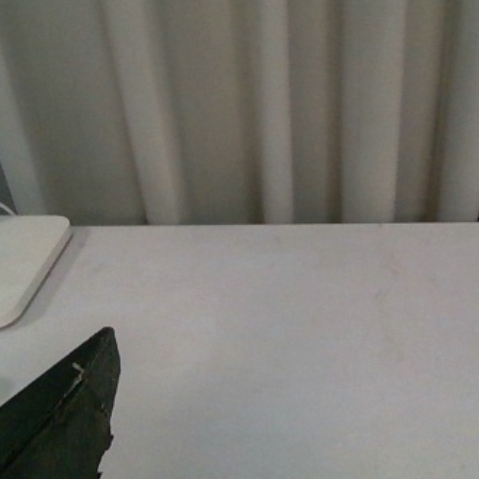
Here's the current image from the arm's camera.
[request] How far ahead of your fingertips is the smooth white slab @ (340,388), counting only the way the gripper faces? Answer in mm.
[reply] 215 millimetres
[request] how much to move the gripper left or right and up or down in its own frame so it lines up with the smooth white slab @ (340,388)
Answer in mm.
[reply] right: 22 millimetres; down: 241 millimetres
